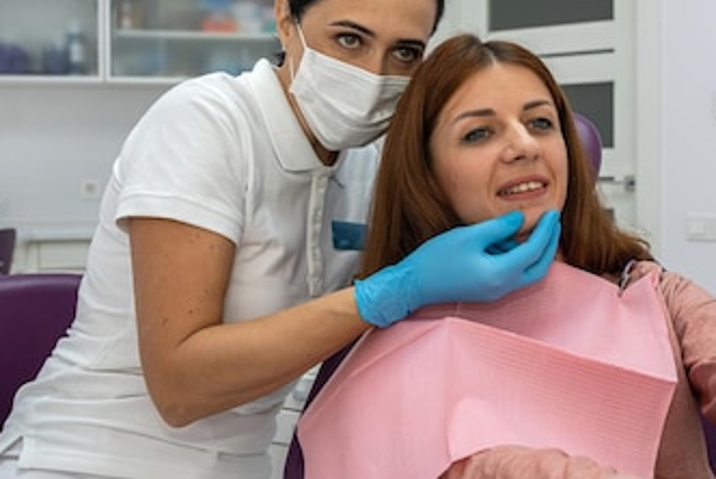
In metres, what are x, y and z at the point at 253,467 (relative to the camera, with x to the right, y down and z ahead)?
(-0.14, 0.31, 1.39)

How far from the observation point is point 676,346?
46.4 inches

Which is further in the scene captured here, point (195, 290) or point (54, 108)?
point (54, 108)

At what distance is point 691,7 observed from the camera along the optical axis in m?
3.71

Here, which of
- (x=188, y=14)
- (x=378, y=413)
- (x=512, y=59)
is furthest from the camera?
(x=188, y=14)

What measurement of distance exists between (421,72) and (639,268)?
389 mm

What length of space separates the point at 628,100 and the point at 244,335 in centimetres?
320

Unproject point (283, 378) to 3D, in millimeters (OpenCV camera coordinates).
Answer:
(-86, 163, 1176)

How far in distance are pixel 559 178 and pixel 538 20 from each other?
10.5 feet

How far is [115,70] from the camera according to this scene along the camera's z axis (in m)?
4.43

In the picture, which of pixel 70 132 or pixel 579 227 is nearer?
pixel 579 227

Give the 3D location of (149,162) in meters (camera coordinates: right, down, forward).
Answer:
(-0.25, -0.09, 1.24)

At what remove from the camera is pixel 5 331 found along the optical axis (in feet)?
5.20

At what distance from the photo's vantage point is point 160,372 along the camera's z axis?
1.21m

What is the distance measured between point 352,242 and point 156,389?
356mm

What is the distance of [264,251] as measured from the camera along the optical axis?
4.36 ft

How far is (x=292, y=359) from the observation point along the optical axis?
1142 mm

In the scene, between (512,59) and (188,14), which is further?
(188,14)

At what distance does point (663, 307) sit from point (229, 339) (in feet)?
1.72

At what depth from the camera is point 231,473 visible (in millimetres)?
1345

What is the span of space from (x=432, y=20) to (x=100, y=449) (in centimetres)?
73

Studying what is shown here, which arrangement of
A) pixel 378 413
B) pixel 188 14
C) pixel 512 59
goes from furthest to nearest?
pixel 188 14 > pixel 512 59 > pixel 378 413

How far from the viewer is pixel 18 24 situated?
443 cm
